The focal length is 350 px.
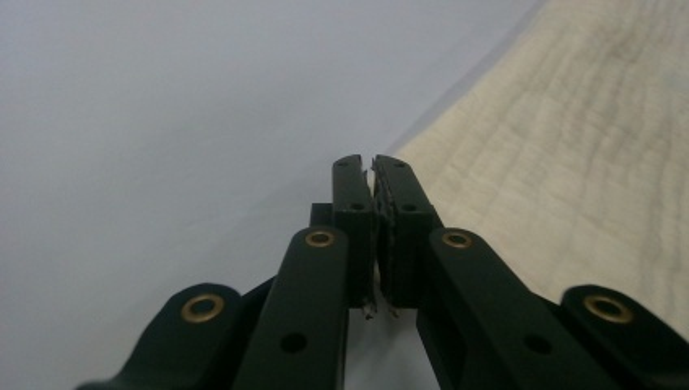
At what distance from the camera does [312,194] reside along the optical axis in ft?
0.46

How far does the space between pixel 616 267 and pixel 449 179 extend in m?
0.07

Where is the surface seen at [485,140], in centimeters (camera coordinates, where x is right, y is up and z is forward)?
(6.5, 2.6, 16.4)

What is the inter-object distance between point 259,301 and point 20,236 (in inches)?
3.96

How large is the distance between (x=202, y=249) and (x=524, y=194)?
131 millimetres

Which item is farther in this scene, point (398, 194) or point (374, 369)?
point (374, 369)

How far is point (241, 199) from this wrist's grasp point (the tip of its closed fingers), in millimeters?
53

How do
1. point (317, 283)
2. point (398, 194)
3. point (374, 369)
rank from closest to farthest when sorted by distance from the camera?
point (317, 283), point (398, 194), point (374, 369)

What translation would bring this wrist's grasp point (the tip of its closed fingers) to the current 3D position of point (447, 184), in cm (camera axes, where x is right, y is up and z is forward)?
(3.2, 0.6, 3.2)

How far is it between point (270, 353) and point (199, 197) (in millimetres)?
95

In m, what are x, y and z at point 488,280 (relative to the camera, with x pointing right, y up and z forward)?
(0.026, -0.015, 0.064)

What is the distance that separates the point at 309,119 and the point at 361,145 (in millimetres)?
26

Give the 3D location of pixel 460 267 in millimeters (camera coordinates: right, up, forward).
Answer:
(22, -14, 67)

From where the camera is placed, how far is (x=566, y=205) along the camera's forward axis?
0.15m

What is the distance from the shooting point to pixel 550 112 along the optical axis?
18.5 cm

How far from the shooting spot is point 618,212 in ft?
0.52

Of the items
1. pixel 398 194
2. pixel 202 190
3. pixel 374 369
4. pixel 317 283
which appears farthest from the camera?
pixel 202 190

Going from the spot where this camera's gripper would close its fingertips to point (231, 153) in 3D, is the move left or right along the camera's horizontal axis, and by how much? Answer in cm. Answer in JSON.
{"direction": "left", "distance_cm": 5.6}

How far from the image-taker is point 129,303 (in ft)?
0.36

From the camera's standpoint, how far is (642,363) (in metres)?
0.05

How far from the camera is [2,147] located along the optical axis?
5.05 inches

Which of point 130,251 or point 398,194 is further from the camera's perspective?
point 130,251

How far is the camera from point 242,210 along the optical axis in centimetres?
13.1

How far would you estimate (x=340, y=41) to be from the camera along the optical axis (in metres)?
0.19

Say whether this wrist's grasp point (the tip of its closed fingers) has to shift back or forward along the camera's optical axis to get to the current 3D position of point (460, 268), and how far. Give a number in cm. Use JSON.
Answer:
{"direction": "back", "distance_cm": 4.5}
